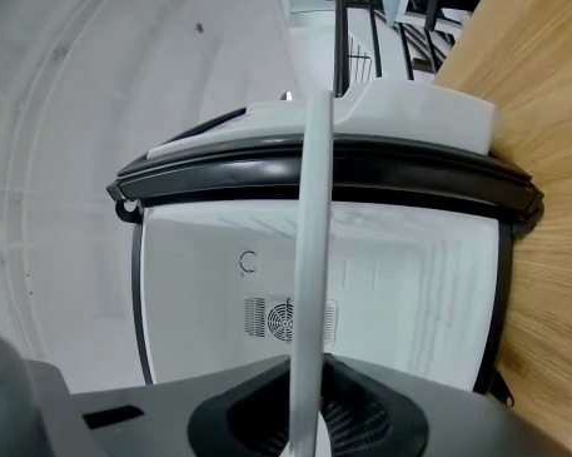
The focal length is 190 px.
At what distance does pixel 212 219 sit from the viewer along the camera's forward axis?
0.23 m

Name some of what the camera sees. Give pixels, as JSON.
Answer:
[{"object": "shelf", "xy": [312, 304]}]

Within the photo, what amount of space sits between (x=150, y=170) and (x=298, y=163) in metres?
0.15

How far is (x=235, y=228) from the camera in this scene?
0.28 meters

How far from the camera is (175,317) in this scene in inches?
9.97

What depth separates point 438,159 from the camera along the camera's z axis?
0.11 m

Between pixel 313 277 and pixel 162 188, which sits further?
pixel 162 188

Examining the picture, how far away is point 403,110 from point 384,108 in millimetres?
15

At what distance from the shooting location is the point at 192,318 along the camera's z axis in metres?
0.28

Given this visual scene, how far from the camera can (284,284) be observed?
36.9cm

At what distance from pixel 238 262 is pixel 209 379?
344 mm

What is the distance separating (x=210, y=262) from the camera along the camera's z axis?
0.34 m

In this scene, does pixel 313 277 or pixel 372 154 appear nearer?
pixel 313 277

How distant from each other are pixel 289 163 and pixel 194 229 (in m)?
0.20

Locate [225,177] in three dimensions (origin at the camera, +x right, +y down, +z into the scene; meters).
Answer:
(-0.052, -0.044, 0.163)

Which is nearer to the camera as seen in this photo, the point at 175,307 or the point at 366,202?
the point at 366,202

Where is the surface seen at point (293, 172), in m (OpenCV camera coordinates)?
(0.005, -0.044, 0.148)

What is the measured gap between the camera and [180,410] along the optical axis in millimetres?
43
